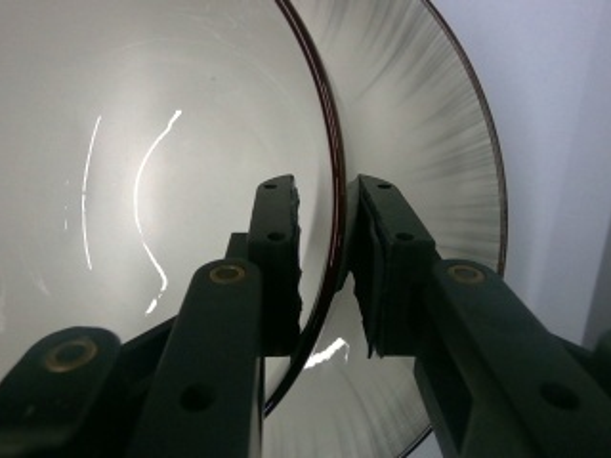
Of the two, the bowl at (113, 191) and point (594, 35), which is closest to the camera?
[A] the bowl at (113, 191)
[B] point (594, 35)
-> B
What's the z-distance of point (88, 281) from the camera?
[A] 162 mm
[B] 260 mm
-> A
Tell me how far into the scene point (0, 65) sits, measured from the camera.
[A] 264 mm
[B] 28 mm
[C] 125 mm
[D] 59 mm
-> C
Point (604, 273) further away than point (23, 260)?
[A] Yes
[B] No
-> B
Out of point (480, 44) and point (84, 413), which one is the farther away?
[A] point (84, 413)
[B] point (480, 44)
-> B
Q: distance between point (23, 260) and the bowl at (113, 191)?
[A] 43 mm
[B] 83 mm
[C] 306 mm
[D] 160 mm
-> A
Say how far point (0, 65) is from point (84, 413).
[A] 78 mm
[B] 125 mm
-> B
What's the distance between point (594, 35) and point (88, 281)?
[A] 92 mm
[B] 190 mm
-> B
